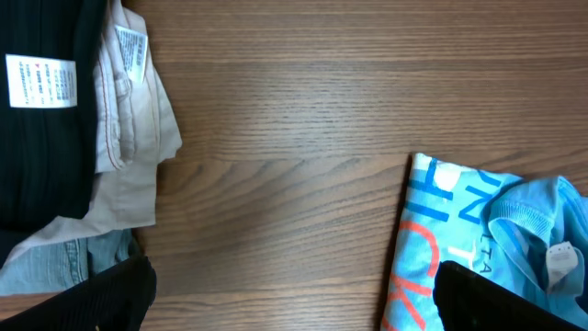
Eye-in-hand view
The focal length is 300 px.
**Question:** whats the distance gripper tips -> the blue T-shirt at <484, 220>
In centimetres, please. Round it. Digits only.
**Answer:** 27

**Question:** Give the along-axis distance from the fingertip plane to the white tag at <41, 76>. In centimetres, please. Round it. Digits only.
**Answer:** 9

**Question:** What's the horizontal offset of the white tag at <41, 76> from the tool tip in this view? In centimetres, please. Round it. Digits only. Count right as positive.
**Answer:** -13

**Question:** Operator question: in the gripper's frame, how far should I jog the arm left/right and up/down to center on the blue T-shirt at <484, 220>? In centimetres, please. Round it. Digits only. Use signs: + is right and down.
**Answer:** [19, 10]

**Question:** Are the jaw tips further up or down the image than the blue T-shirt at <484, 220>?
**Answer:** down

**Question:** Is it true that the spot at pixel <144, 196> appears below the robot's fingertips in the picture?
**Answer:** no

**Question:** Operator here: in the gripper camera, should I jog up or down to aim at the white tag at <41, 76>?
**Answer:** up

